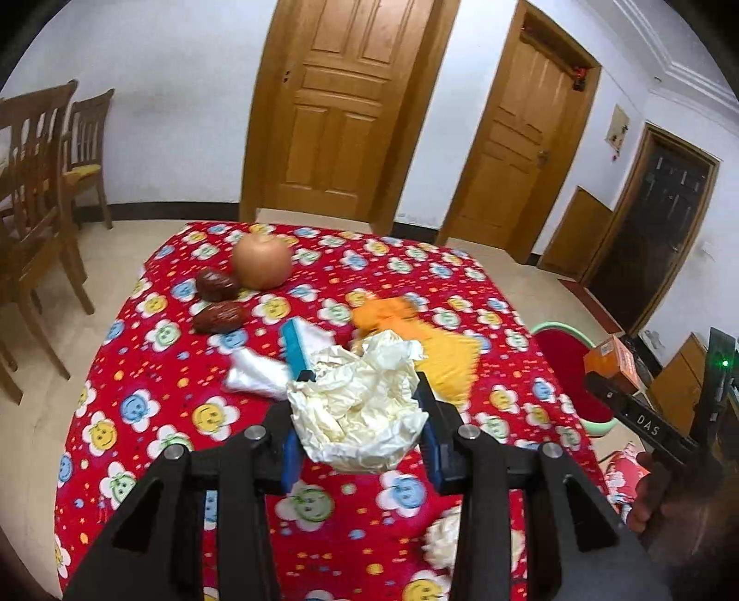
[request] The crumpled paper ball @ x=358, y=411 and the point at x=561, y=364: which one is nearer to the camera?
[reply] The crumpled paper ball @ x=358, y=411 is nearer the lens.
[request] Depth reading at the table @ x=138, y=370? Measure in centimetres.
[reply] Depth: 19 cm.
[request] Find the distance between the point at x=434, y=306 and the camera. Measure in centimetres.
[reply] It's 38 cm away.
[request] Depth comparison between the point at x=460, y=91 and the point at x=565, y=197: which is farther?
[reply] the point at x=565, y=197
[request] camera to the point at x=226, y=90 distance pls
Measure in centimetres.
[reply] It's 105 cm away.
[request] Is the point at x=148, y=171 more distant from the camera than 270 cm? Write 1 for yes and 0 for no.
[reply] 0
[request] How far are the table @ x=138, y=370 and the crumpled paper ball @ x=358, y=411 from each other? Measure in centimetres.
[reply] Close to 24 cm.
